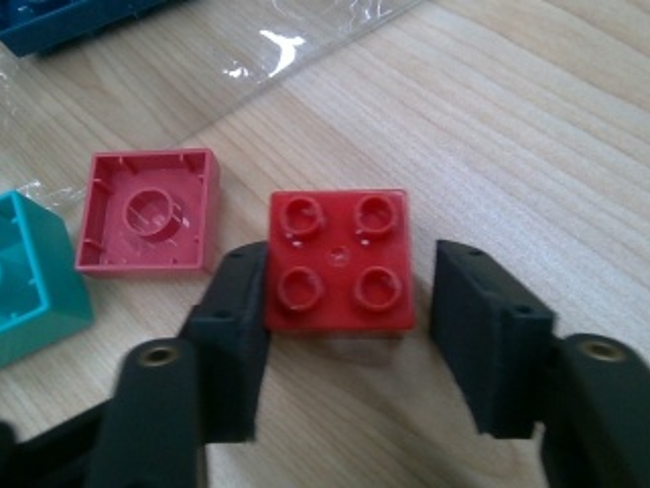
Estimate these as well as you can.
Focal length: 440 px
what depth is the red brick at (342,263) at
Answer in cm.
Approximately 8.7 cm.

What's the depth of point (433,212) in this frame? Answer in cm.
Approximately 11.8 cm.

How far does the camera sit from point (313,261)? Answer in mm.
Approximately 87 mm.

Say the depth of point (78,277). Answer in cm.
Approximately 11.2 cm.

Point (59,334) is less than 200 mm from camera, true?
Yes.

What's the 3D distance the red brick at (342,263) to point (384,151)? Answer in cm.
Approximately 5.0 cm.

